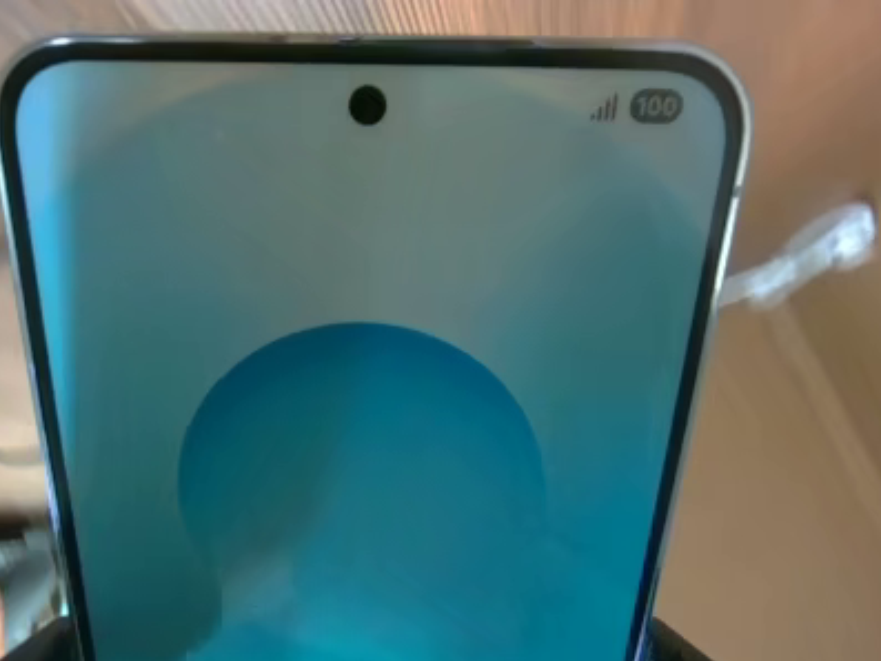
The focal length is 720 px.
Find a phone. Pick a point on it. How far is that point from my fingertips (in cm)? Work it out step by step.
Where the fingertips would meet: pixel (358, 656), depth ≈ 9.5 cm
Phone: pixel (371, 240), depth ≈ 7.0 cm
Forward = object depth − fingertip depth = 7.0 − 9.5 = -2.5 cm
Right of the fingertips ≈ 0.2 cm
Down from the fingertips ≈ -4.9 cm
Distance = √(forward² + right² + down²) = √((-2.5)² + 0.2² + (-4.9)²) = 5.5 cm
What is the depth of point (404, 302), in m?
0.07
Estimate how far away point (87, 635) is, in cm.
8.8
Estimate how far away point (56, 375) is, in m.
0.08
